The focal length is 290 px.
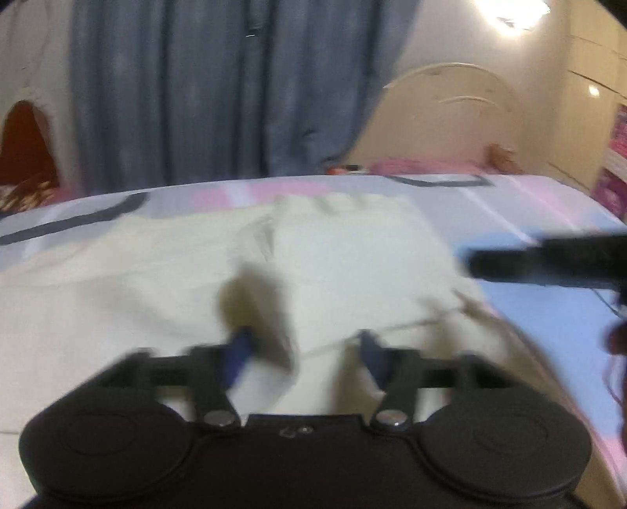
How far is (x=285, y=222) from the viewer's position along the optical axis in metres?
0.24

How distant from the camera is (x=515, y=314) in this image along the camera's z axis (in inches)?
7.33

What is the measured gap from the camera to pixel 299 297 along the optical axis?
0.576 ft

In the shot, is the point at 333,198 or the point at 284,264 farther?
the point at 333,198

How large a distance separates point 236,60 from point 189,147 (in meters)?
0.37

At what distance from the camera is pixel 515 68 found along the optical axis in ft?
3.83

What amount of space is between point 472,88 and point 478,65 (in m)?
0.16

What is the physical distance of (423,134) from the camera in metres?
1.29

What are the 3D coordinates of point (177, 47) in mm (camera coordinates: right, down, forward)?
(-432, -725, 691)

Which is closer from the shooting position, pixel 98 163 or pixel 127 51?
pixel 127 51

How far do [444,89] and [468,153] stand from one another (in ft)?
1.49

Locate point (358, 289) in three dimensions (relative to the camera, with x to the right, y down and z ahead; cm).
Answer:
(3.3, 1.6, 18.8)

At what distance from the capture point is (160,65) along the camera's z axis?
71.1cm

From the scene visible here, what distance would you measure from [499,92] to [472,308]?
1.85 m

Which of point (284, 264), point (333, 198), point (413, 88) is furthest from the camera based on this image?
point (413, 88)

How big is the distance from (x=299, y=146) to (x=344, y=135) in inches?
7.32

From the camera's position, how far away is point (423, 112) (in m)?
1.22

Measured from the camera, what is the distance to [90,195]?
879 mm

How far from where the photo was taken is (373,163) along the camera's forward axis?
130.7 cm

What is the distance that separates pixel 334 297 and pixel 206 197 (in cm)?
17.3

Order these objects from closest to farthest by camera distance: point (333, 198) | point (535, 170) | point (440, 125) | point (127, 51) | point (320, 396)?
point (320, 396), point (333, 198), point (127, 51), point (440, 125), point (535, 170)

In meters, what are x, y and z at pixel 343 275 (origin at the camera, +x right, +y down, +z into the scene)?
(0.024, 0.007, 0.198)

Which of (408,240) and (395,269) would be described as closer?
(395,269)
